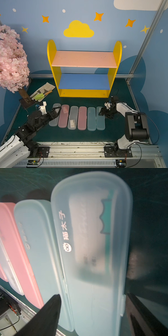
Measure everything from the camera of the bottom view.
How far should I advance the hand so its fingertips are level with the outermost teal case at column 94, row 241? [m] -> 0.012 m
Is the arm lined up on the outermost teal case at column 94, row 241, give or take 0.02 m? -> no
